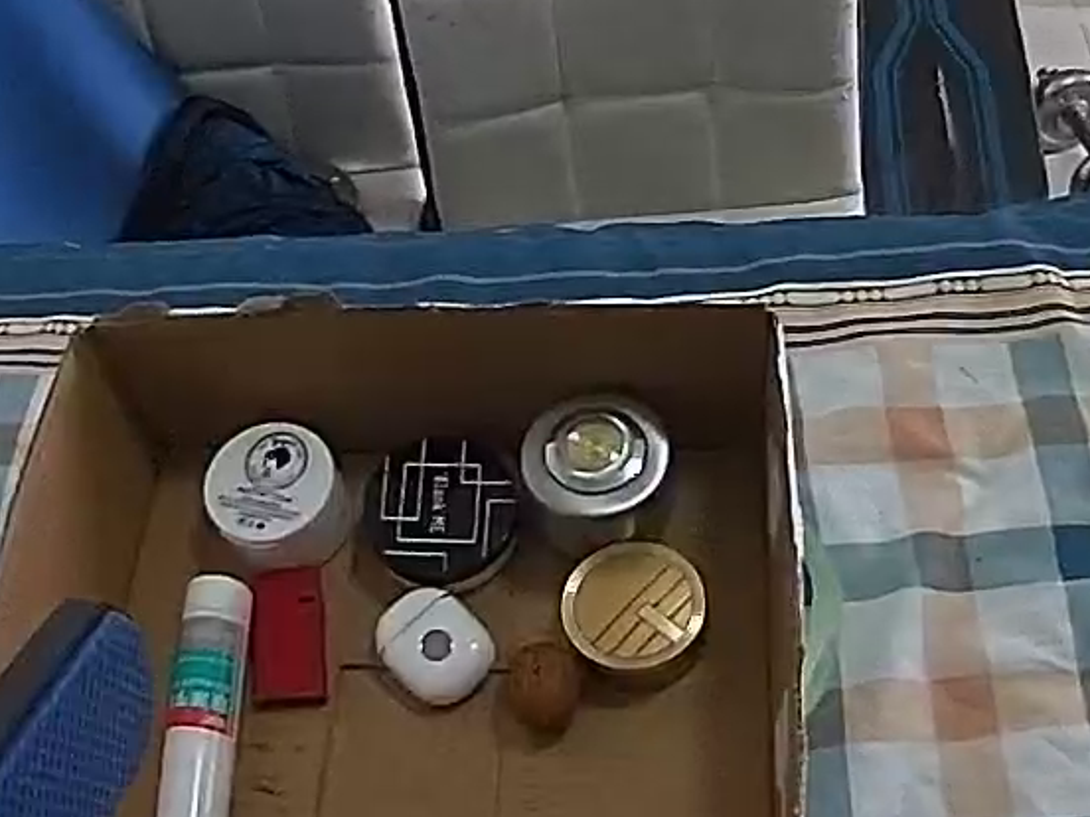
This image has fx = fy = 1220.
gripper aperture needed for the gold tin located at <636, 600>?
6.2cm
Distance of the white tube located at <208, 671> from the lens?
50.1cm
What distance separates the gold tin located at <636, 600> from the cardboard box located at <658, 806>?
9.2cm
